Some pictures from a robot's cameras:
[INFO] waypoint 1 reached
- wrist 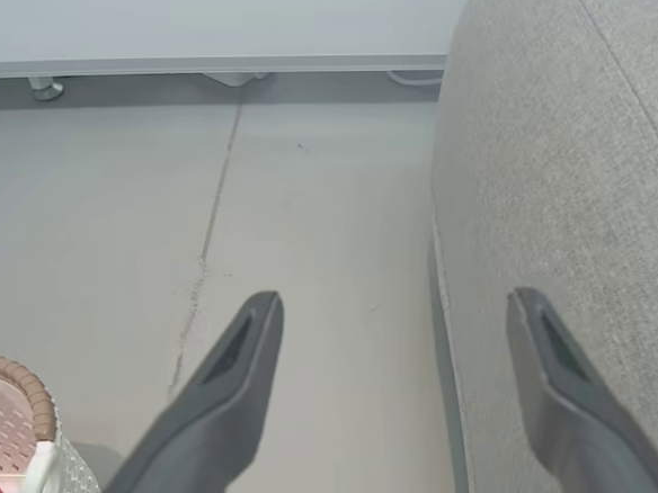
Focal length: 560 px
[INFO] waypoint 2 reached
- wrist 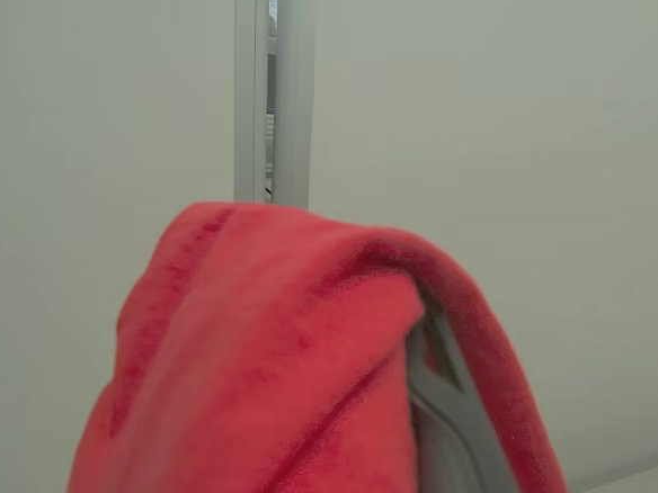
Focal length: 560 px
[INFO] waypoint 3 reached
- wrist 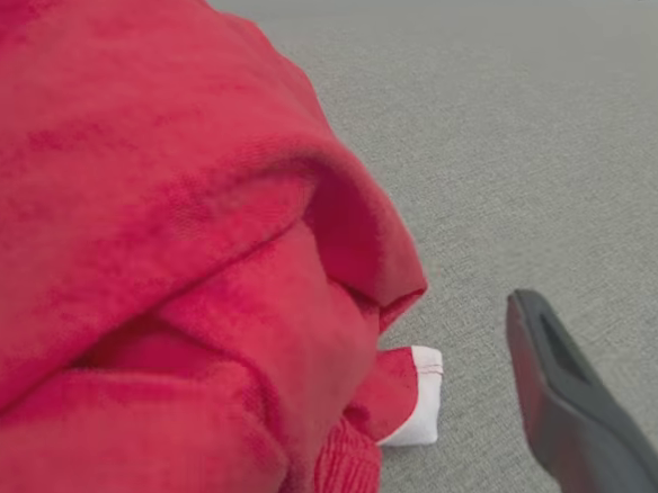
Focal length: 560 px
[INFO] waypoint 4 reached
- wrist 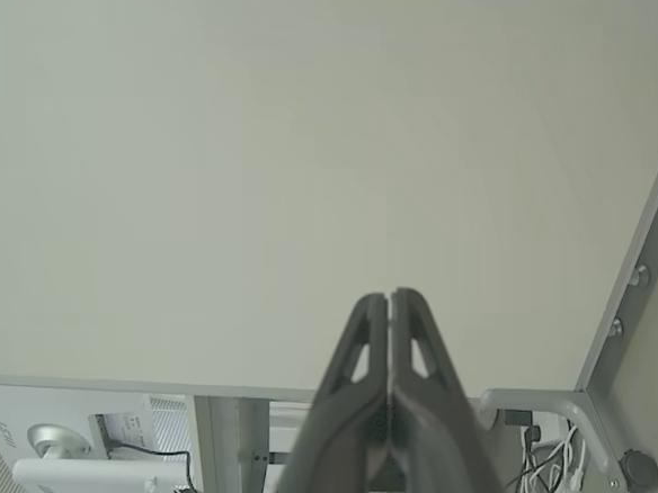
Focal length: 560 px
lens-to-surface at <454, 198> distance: 73.3 centimeters
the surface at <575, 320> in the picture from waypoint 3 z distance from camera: 23.1 centimeters
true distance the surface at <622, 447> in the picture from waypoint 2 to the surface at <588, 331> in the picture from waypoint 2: 26.0 centimeters
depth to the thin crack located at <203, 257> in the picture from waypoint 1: 55.2 centimeters
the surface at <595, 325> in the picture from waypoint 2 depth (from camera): 78.4 centimeters
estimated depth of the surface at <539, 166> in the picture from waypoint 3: 30.0 centimeters
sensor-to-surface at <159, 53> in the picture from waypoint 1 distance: 65.2 centimeters
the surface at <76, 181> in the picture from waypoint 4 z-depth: 72.6 centimeters
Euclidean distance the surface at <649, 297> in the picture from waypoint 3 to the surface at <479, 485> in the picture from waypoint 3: 13.2 centimeters
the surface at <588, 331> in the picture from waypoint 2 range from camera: 78.2 centimeters
